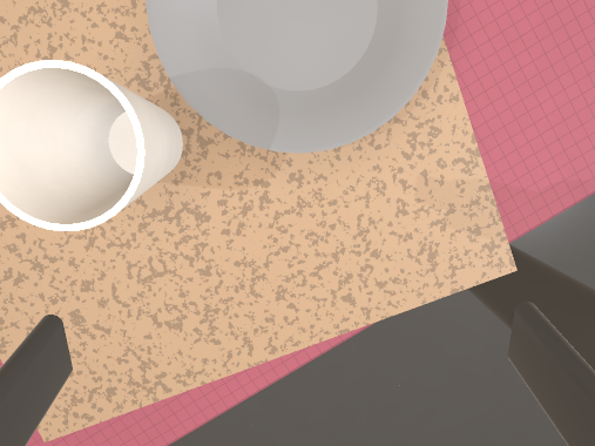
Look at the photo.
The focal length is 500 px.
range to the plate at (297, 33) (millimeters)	297
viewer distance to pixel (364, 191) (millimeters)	318
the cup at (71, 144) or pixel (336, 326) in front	cup at (71, 144)
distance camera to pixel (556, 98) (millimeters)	309
